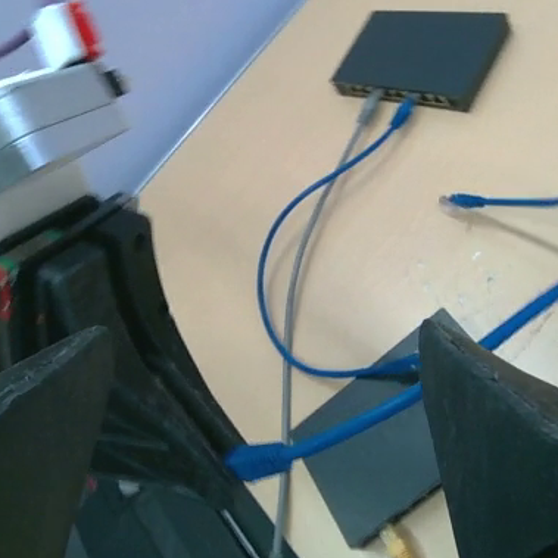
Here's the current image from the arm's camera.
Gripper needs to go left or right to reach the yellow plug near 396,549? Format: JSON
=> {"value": "right"}
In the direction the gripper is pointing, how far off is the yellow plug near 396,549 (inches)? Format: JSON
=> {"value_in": 0.7}
